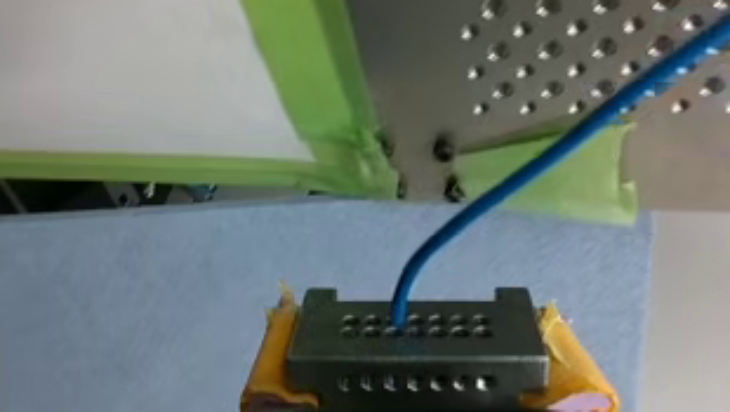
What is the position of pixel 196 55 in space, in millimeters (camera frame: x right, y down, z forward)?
(-77, -69, 334)

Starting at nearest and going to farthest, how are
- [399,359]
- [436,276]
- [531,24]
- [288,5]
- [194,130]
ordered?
[399,359], [531,24], [288,5], [194,130], [436,276]

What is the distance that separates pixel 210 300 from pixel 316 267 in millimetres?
76

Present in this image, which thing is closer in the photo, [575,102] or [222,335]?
[575,102]

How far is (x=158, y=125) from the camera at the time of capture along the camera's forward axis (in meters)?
0.384

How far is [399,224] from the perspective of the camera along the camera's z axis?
0.398 m

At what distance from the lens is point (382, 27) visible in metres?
0.292

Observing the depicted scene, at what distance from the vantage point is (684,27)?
259mm

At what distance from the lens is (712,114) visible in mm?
286

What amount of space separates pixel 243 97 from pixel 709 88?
0.682 feet

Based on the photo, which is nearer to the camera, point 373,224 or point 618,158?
point 618,158

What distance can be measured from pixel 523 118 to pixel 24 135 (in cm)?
28.8

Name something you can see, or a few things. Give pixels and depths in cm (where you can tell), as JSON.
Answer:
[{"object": "blue cable", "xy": [611, 109]}, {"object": "counter", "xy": [514, 3], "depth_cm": 26.8}]

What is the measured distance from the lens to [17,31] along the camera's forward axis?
355 millimetres

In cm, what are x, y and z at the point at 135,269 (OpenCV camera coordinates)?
(-14.0, 3.9, 44.1)

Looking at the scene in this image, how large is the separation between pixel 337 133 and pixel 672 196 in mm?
163

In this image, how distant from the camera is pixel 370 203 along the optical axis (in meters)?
0.391

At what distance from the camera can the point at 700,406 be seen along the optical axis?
28.18 inches
